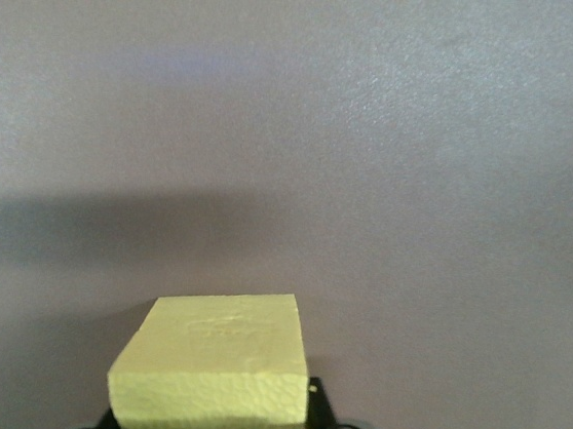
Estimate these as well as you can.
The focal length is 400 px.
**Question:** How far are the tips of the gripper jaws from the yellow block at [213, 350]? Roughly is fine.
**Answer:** 2 in

